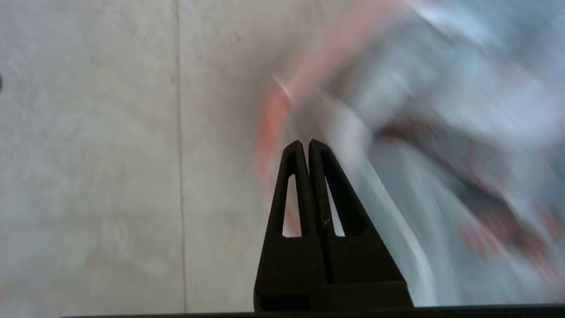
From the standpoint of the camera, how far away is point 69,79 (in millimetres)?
349

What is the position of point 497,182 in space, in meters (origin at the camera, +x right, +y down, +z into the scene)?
(0.168, 0.016, 0.222)

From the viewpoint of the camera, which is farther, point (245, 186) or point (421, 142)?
point (245, 186)

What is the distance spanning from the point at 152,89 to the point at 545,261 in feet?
1.422

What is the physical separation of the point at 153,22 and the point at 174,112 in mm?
113

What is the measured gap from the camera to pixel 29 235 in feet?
1.266

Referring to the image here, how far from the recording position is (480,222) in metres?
0.217

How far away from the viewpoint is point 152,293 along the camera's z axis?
0.453 metres

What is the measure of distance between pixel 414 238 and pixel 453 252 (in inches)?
1.24

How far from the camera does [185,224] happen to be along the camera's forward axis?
43.4cm

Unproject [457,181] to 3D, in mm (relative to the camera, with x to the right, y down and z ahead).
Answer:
(144, 16, 235)

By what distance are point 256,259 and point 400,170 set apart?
1.048 ft

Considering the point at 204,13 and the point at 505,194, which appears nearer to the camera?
the point at 505,194

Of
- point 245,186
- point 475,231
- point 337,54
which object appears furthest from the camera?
point 245,186

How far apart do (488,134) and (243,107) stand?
29.5 centimetres

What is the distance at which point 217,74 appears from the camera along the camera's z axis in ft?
1.276

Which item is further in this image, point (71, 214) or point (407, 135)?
point (71, 214)

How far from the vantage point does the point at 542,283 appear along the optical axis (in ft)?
0.662

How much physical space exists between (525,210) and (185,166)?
0.381 meters

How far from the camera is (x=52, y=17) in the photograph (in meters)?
0.330

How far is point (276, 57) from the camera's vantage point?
0.401 m

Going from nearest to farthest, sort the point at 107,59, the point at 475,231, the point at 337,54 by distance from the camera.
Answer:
the point at 337,54
the point at 475,231
the point at 107,59

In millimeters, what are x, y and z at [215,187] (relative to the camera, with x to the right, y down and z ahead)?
(-102, 37, 430)
